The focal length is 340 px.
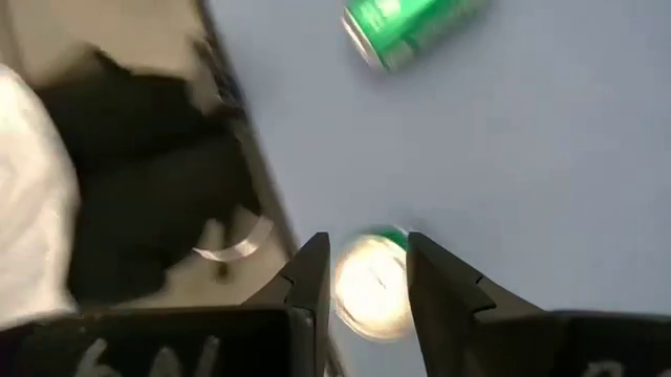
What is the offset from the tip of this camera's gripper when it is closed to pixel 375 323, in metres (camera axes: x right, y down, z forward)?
(0.008, 0.048, 0.062)

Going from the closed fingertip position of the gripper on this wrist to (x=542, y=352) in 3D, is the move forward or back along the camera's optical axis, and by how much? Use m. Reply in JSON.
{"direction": "back", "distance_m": 0.064}

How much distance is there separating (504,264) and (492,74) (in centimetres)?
15.9

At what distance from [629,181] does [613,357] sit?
28.8 centimetres

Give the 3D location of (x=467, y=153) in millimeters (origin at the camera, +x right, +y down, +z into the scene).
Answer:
(110, -32, 290)

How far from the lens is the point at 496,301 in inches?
2.52

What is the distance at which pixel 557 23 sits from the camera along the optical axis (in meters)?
0.27

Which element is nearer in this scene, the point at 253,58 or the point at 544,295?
the point at 544,295

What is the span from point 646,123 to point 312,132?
269 mm

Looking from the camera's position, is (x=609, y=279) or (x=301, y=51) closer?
(x=609, y=279)

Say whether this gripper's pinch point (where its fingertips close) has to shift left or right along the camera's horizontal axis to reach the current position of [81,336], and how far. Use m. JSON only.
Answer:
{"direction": "left", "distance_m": 0.039}

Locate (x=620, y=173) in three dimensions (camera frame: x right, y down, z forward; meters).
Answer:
(0.214, -0.013, 0.256)

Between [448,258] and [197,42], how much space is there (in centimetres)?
39.2

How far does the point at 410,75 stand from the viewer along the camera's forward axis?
307 millimetres

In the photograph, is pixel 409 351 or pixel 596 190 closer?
pixel 596 190

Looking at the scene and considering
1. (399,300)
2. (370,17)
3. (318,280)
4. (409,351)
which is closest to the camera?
(318,280)

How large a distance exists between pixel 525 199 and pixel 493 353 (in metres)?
0.25

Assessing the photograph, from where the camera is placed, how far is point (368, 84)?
12.55 inches

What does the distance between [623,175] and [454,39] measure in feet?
0.56

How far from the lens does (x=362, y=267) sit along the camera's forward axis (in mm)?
174

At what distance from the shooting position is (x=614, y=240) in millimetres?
256

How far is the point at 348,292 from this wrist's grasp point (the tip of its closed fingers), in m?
0.07

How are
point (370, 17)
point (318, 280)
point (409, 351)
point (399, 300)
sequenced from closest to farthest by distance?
point (318, 280), point (399, 300), point (370, 17), point (409, 351)

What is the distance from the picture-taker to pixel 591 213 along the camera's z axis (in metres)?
0.26

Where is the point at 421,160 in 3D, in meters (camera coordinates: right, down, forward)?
(0.074, -0.027, 0.302)

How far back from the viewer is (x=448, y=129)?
0.30 meters

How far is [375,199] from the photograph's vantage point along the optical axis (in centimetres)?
31.4
